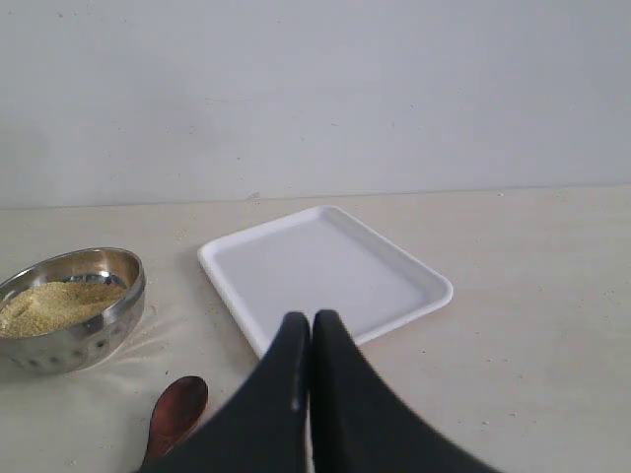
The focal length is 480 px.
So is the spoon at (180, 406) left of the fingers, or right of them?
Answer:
left
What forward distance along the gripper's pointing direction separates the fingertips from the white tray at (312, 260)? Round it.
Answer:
40 cm
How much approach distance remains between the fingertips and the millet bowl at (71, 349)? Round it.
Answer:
24 cm
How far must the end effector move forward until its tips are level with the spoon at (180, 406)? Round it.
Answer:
20 cm
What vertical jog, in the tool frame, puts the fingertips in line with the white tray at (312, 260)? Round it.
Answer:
down 17 cm
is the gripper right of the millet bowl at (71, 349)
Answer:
yes
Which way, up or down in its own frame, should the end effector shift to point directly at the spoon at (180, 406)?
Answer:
down
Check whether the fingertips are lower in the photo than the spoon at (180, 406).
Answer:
no
